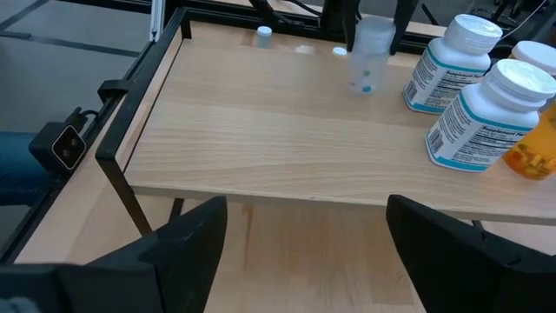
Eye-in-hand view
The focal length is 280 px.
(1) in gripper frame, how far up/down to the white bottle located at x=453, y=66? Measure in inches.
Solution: 1.8 in up
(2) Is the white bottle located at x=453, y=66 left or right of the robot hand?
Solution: Right
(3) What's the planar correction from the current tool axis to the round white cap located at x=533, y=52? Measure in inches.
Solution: 8.4 in right and 2.2 in up
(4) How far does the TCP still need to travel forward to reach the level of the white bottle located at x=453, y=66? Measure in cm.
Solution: 15.3 cm
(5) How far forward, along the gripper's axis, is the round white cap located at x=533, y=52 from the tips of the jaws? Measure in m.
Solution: 0.165 m
